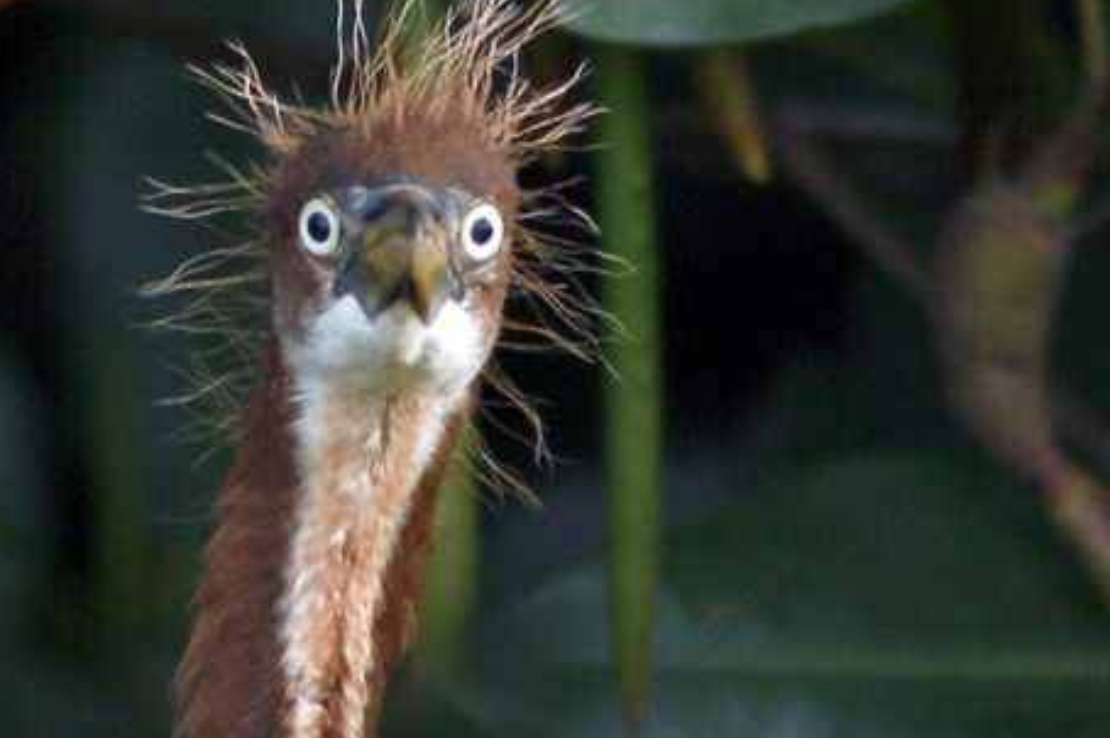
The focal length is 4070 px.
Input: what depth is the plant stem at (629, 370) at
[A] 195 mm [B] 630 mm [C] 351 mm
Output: [B] 630 mm
